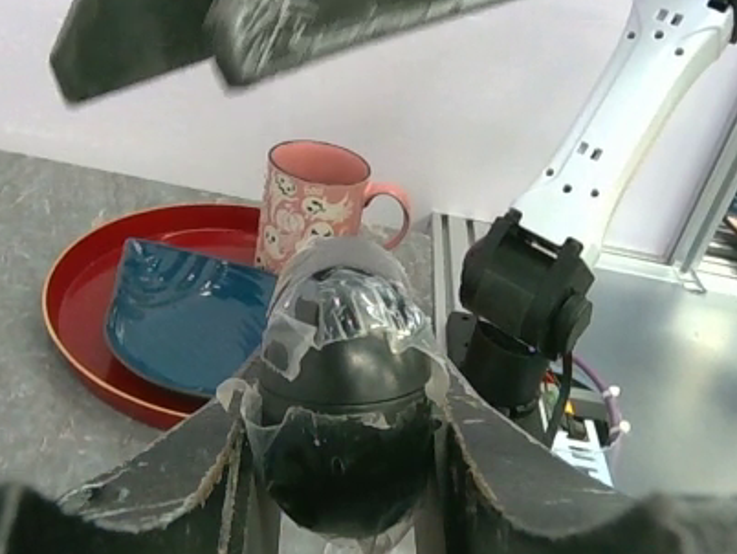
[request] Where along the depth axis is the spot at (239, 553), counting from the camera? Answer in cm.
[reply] 7.7 cm.
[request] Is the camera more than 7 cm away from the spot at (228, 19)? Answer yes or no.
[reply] Yes.
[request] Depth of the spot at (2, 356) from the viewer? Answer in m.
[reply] 0.512 m.
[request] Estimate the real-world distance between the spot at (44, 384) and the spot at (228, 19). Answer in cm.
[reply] 44.4 cm.
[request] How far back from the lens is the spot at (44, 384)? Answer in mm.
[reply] 498 mm.
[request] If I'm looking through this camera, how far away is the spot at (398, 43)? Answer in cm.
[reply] 73.6 cm.
